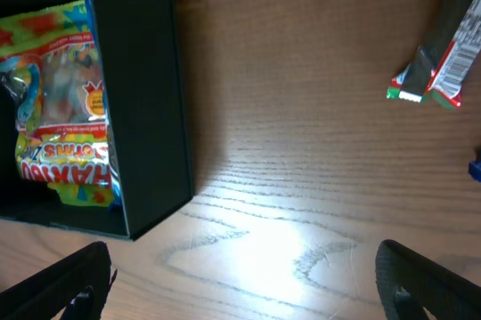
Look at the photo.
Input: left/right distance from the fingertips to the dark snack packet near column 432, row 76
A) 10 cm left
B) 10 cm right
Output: B
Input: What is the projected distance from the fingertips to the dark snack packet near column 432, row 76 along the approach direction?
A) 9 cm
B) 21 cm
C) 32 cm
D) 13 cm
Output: A
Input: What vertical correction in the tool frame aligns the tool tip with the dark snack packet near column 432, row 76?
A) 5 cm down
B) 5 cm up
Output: B
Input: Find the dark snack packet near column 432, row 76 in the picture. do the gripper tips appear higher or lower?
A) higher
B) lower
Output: B
